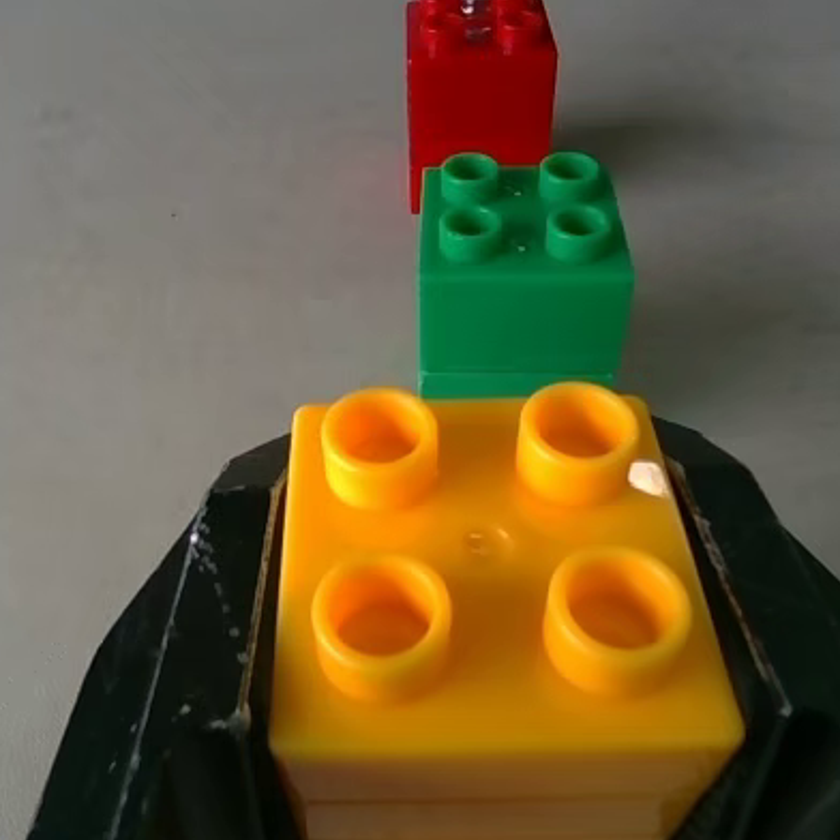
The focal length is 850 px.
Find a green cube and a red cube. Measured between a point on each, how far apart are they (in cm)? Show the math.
Green cube: at (526, 275), depth ≈ 11.9 cm
Red cube: at (483, 69), depth ≈ 16.6 cm
Difference across the image ≈ 4.8 cm
Depth difference = 16.6 − 11.9 = 4.7 cm
Distance = √(difference across the image² + depth difference²) = √(4.8² + 4.7²) = 6.7 cm
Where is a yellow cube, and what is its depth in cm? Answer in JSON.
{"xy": [496, 628], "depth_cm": 6.4}
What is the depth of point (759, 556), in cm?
6.8
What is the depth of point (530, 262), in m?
0.120
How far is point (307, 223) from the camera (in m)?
0.191
